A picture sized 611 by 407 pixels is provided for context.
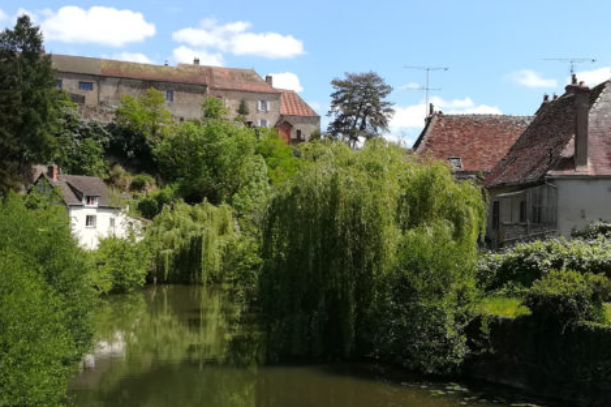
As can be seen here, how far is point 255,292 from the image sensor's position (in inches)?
919

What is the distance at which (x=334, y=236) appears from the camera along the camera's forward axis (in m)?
20.9

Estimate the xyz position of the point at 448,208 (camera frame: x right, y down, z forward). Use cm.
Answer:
(440, 14, 2175)

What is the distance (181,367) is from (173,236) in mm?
21628

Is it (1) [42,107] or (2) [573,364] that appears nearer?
(2) [573,364]

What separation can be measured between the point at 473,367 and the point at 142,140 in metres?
52.9

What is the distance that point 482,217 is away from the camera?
22428mm

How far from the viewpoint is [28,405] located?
1102cm

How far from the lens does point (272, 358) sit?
2161 cm

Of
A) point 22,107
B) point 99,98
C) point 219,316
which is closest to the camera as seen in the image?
point 219,316

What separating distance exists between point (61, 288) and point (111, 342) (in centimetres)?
744

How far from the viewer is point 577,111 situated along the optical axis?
935 inches

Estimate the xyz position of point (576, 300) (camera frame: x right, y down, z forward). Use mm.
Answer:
(6570, 2352, 16992)

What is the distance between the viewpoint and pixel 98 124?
66038mm

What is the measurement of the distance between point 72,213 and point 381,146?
1072 inches

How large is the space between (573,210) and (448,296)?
7064mm

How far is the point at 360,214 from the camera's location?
2067 centimetres

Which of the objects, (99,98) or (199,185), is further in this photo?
(99,98)

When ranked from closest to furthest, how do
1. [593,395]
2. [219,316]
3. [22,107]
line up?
[593,395]
[219,316]
[22,107]

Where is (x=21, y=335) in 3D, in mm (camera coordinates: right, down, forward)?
(-4577, 2140, 11655)

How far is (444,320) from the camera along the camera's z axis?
1883cm

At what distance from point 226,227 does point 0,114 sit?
15695mm

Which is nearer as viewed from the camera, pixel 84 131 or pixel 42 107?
pixel 42 107
